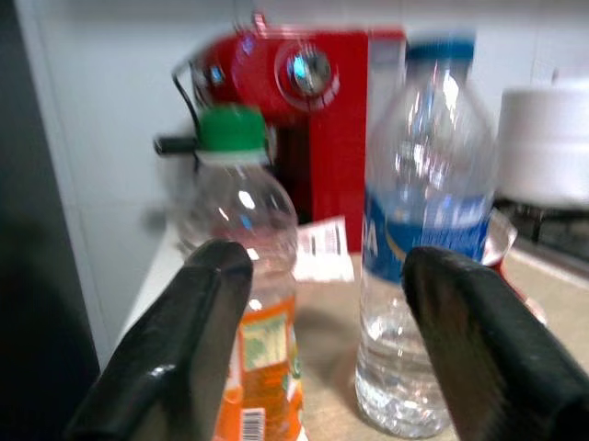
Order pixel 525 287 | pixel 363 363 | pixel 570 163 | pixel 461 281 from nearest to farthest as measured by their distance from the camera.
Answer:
pixel 461 281
pixel 363 363
pixel 525 287
pixel 570 163

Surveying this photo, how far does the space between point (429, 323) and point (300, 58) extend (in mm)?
386

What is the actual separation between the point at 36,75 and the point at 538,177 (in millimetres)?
767

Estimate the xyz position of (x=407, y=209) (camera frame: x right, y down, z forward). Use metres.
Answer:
(0.050, -0.006, 0.173)

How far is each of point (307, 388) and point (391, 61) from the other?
380 mm

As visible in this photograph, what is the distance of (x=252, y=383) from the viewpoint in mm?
187

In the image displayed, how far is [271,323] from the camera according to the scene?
0.18m

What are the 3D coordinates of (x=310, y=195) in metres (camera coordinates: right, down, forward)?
(0.015, -0.035, 0.475)

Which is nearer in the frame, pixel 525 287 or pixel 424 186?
pixel 424 186

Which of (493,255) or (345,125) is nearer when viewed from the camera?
(493,255)

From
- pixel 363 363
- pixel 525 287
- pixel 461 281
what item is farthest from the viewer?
pixel 525 287

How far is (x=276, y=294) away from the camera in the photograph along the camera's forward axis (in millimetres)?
184

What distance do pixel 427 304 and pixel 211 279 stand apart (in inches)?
2.02

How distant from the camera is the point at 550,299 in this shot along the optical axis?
368 millimetres

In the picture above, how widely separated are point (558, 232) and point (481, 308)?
0.54 metres

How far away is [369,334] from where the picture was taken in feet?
0.70

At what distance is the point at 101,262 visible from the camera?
0.66m

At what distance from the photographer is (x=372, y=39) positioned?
1.420 ft

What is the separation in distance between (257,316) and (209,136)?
0.286 feet

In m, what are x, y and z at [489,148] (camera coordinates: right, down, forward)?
(0.087, -0.034, 0.171)

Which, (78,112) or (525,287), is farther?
(78,112)

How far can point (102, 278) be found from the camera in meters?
0.67

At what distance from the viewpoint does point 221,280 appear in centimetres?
7.5
